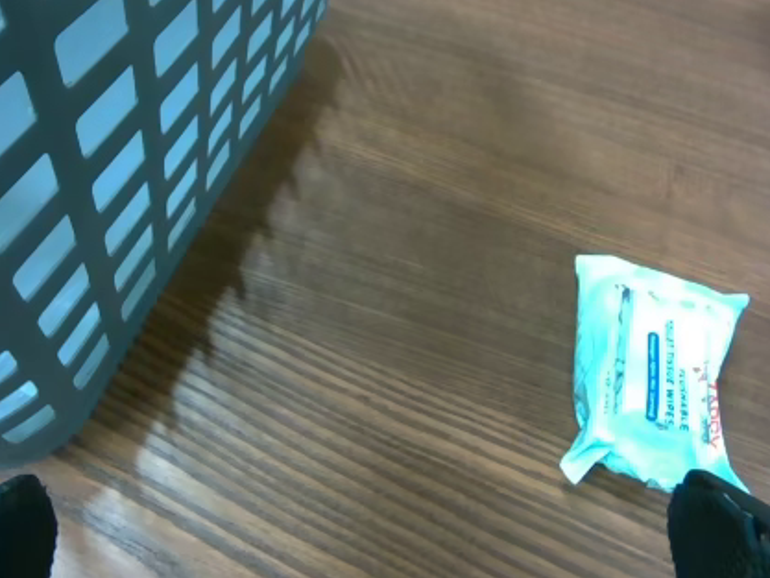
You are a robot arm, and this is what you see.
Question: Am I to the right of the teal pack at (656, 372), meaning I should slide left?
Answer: No

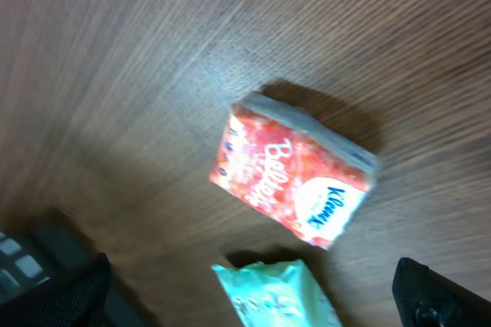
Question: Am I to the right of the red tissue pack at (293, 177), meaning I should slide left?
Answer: No

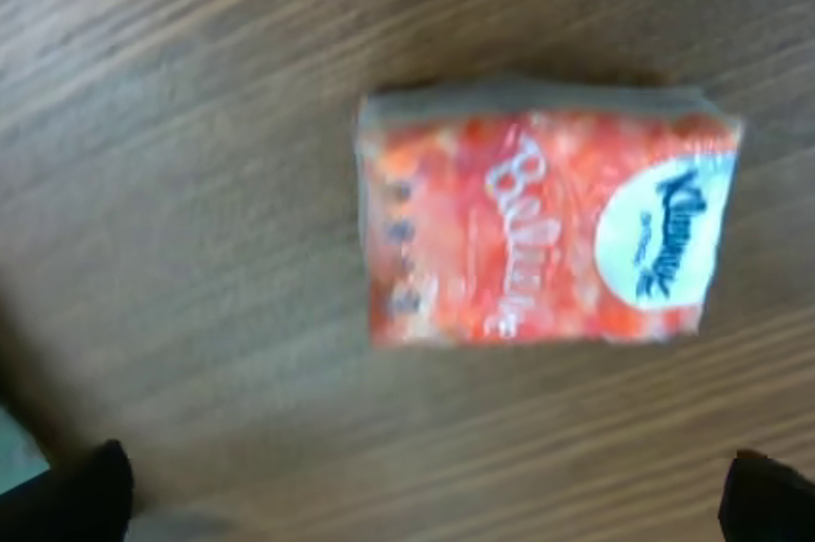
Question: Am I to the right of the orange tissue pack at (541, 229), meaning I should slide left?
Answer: No

